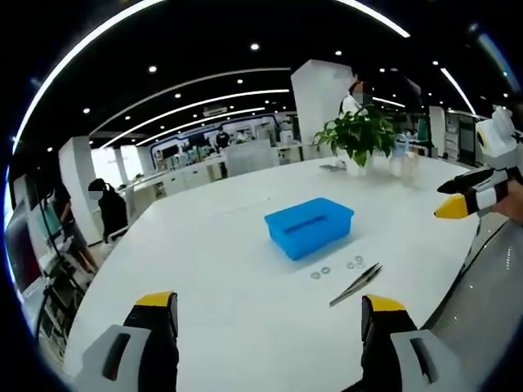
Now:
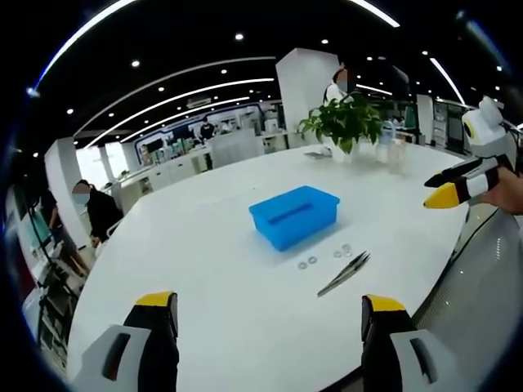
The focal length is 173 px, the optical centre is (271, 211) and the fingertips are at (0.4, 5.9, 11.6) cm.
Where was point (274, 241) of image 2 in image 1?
[288, 250]
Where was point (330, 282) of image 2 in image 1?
[342, 293]
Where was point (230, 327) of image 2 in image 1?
[238, 332]
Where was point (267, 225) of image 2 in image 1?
[282, 235]
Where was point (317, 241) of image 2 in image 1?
[330, 252]
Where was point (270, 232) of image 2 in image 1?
[284, 241]
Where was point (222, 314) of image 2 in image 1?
[230, 319]
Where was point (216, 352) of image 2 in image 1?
[222, 355]
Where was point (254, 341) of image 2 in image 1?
[262, 347]
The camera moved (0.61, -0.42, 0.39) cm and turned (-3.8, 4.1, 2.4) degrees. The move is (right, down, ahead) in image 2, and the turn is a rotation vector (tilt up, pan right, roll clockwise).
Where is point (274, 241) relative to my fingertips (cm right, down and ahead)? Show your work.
Match in image 1: (288, 250)
Lens distortion: small
With the camera's turn undone = (288, 250) rotated by (3.8, -4.1, -2.4) degrees = (277, 237)
Parallax in y = 237 - 241 = -4 px, too small to triangulate
Depth by eye: about 31.4 cm
Right of the camera: about 0.7 cm
Down from the camera: about 5.4 cm
Offset = (right, down, depth) - fingertips = (0.7, 5.4, 31.4) - (0.4, 5.9, 11.6) = (0.3, -0.5, 19.8) cm
Between the fingers? no
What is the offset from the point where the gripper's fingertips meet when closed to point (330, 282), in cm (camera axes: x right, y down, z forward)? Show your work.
Match in image 1: (342, 293)
Lens distortion: too large to triangulate
Depth by eye: about 23.9 cm
Right of the camera: about 9.1 cm
Down from the camera: about 10.9 cm
Offset = (right, down, depth) - fingertips = (9.1, 10.9, 23.9) - (0.4, 5.9, 11.6) = (8.7, 5.0, 12.3) cm
Between the fingers? no
